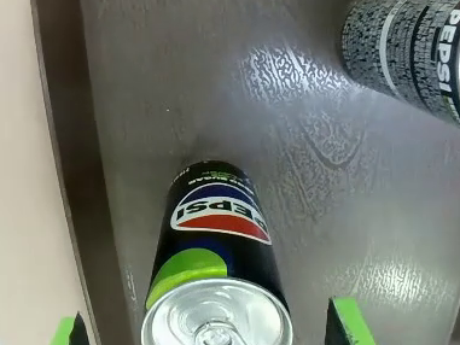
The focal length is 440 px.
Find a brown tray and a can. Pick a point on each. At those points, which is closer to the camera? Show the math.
Brown tray: pixel (420, 181), depth: about 24.9 cm
Can: pixel (216, 326), depth: about 14.2 cm
Depths: 14.2 < 24.9
Closer: can
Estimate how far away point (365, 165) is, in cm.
24.5
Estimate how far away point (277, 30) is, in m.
0.22
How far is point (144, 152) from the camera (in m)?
0.24
